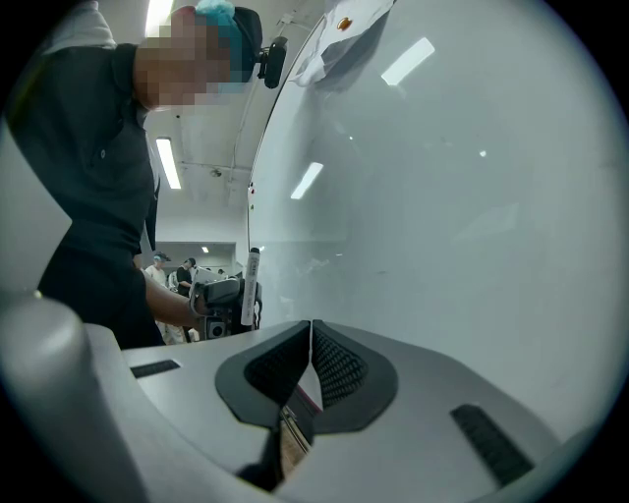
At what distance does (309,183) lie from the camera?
198mm

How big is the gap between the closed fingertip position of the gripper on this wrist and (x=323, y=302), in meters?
0.07

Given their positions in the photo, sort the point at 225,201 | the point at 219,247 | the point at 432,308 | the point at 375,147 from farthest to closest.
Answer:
the point at 219,247 → the point at 225,201 → the point at 375,147 → the point at 432,308

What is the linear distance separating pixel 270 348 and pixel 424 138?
0.496ft

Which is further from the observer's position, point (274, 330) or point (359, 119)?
point (359, 119)

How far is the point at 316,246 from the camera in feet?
0.61

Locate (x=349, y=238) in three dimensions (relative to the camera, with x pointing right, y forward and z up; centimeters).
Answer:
(3.2, 13.6, 1.1)

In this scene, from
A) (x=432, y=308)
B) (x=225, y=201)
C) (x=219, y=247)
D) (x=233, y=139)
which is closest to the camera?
(x=432, y=308)

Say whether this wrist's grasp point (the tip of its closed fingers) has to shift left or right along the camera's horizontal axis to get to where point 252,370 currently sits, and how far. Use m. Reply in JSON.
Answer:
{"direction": "left", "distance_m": 0.020}

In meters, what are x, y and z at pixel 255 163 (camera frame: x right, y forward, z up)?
(-0.320, 0.698, 0.464)

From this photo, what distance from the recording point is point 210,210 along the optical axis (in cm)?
313.8

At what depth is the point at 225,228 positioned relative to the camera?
3392 mm

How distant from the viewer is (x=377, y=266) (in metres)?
0.11

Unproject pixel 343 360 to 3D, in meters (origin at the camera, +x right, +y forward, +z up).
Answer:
(0.015, 0.065, -0.057)

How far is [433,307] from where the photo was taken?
7.2 centimetres

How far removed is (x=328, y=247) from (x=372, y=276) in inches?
2.53

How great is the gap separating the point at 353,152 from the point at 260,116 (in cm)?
218.4

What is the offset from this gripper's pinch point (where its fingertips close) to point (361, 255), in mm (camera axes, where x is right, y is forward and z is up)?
(47, 18, 48)

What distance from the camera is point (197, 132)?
1.38 m

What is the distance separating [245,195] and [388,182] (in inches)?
141.79

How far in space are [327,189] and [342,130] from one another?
67 mm

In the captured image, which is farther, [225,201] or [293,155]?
[225,201]

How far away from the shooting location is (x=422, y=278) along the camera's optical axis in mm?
80

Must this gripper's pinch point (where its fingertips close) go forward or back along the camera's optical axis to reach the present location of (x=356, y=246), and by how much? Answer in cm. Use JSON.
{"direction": "forward", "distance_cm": 2.2}

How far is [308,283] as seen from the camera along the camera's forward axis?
211 mm

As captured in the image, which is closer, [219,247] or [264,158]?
[264,158]

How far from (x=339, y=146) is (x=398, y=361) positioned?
182 millimetres
